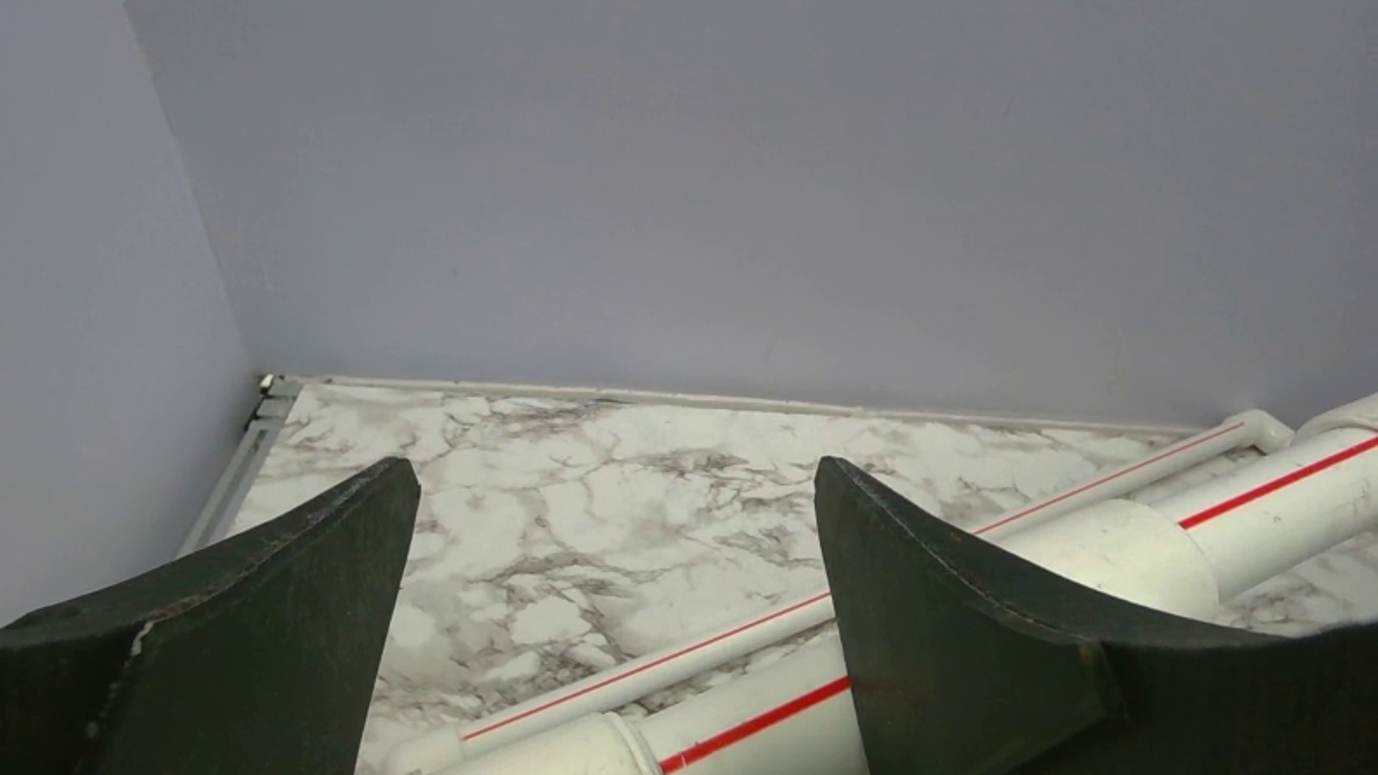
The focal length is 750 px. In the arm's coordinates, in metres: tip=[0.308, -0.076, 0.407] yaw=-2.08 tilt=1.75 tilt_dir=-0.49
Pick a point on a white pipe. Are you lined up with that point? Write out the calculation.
White pipe: at (614, 687)
Where the gripper would land if lowered straight down: below the image
Offset right in the image ≈ 0.017 m
Offset up in the image ≈ 0.153 m
Image right, in the arm's axes = (cos(yaw), sin(yaw)) = (cos(-2.08), sin(-2.08)) = (-0.487, -0.873)
Image up, in the arm's axes = (-sin(yaw), cos(yaw)) = (0.873, -0.487)
Move = offset right × image right + offset up × image up = 0.017 × (-0.487, -0.873) + 0.153 × (0.873, -0.487) = (0.125, -0.089) m
New position = tip + move = (0.308, -0.076) + (0.125, -0.089) = (0.433, -0.165) m
Distance to move = √(0.125² + (-0.089)²) = 0.153 m
Lined up (within 0.02 m)? 0.153 ≥ 0.02, so no
